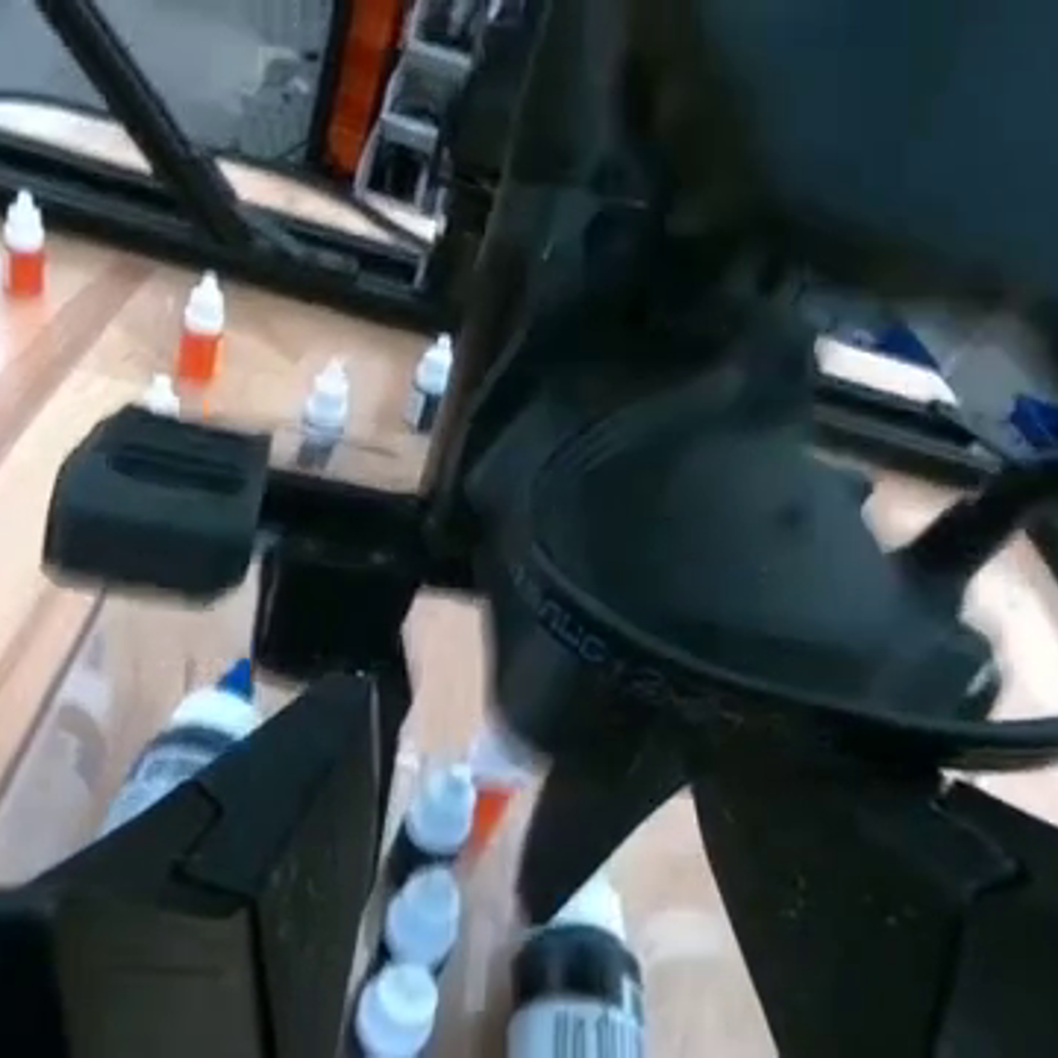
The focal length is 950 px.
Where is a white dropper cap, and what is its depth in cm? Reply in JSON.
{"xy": [427, 900], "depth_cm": 23.3}
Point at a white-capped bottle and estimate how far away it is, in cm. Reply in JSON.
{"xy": [213, 721], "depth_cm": 26.7}
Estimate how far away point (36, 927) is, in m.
0.035
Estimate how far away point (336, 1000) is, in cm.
8.2
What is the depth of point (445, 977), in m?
0.256
